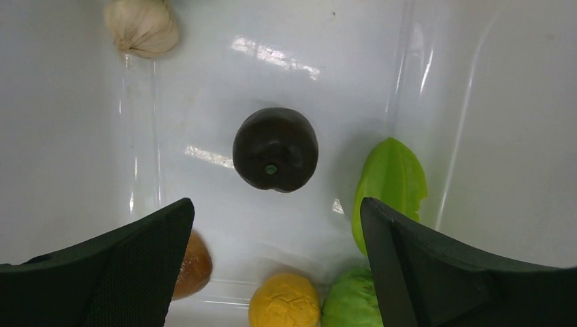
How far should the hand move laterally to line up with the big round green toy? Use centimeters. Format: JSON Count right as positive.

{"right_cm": 5.5}

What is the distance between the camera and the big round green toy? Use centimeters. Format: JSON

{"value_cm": 23.3}

